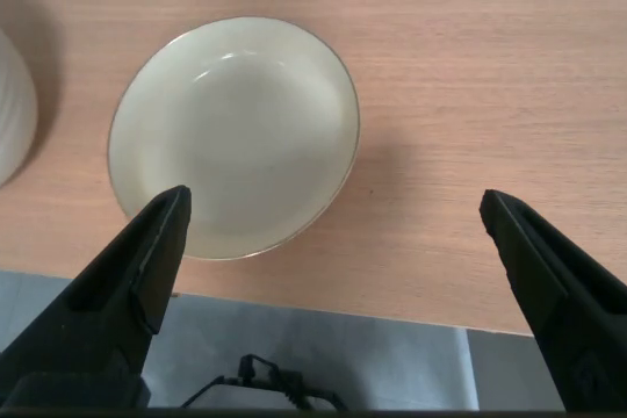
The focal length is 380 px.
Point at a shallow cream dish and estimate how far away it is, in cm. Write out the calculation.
Position in the image: (231, 132)
Edge pixels: (138, 72), (333, 199)
Size in the image = √((333 - 138)² + (199 - 72)²) = 233 px
Physical size ≈ 15.7 cm
Distance from the camera = focal length · physical size / size in the image = 380 · 15.7 / 233 = 25.6 cm
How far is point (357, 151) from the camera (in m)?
0.24
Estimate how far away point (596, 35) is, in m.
0.25
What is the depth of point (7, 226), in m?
0.26
